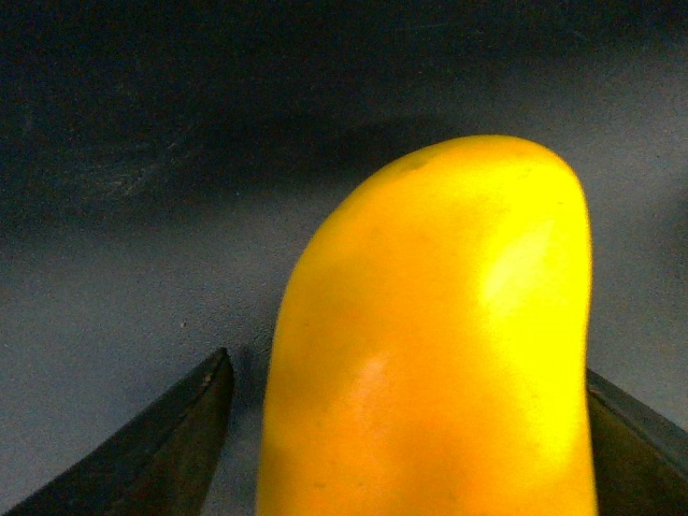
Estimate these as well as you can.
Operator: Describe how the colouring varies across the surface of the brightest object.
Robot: It blends smoothly between deep orange and bright yellow, with no distinct printed pattern.
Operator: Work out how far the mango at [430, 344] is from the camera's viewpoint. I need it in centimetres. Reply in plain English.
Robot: About 6.7 centimetres from the camera.
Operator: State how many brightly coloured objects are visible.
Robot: Just one.
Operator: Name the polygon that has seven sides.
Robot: A heptagon.
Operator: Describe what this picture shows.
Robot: A close-up of a smooth, rounded yellow-orange object against a dark grey surface, with dark gripper fingers partly visible at the lower edges.
